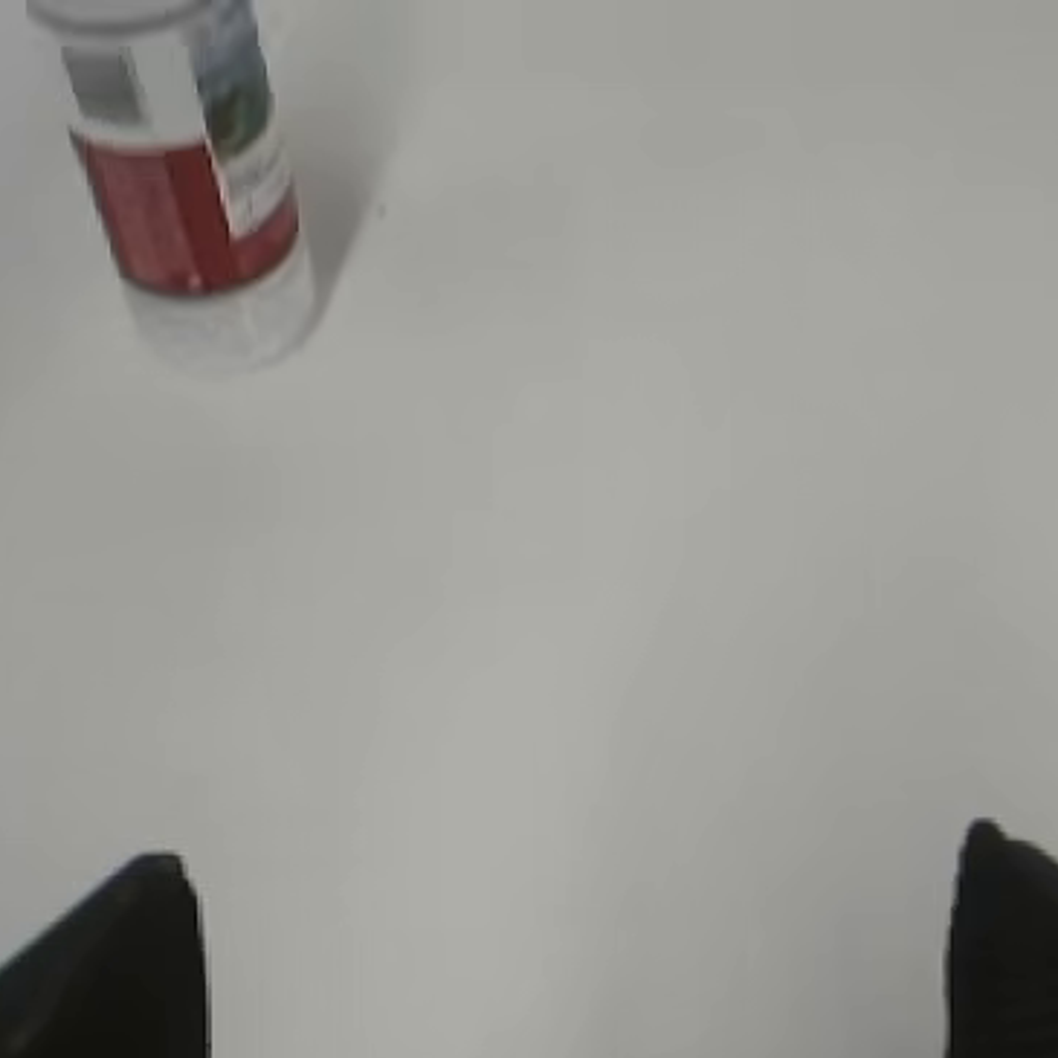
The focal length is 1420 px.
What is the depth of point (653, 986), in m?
0.357
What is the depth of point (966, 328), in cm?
48.9
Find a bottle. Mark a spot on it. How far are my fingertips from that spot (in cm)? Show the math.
Where the fingertips would meet: pixel (575, 940), depth: about 12.1 cm
Bottle: pixel (181, 172), depth: about 42.1 cm
Ahead = object depth - fingertip depth = 42.1 - 12.1 = 30.0 cm
Right of the fingertips: about -11.9 cm
Down from the fingertips: about -16.4 cm
Total distance = sqrt(ahead^2 + right^2 + down^2) = sqrt(30.0^2 + (-11.9)^2 + (-16.4)^2) = 36.2 cm
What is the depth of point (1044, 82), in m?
0.569
